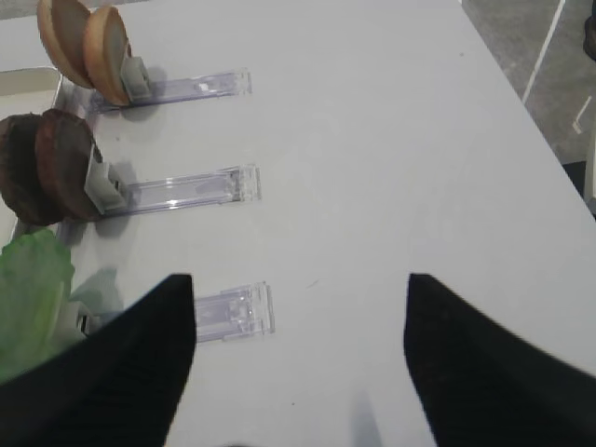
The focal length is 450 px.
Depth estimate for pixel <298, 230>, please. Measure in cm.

37 centimeters

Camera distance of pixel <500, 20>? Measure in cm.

181 centimeters

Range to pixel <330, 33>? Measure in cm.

54 centimeters

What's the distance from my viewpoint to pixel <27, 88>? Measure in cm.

47 centimeters

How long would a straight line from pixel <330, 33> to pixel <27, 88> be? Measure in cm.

34 centimeters

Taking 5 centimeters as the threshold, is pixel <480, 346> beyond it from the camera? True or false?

true

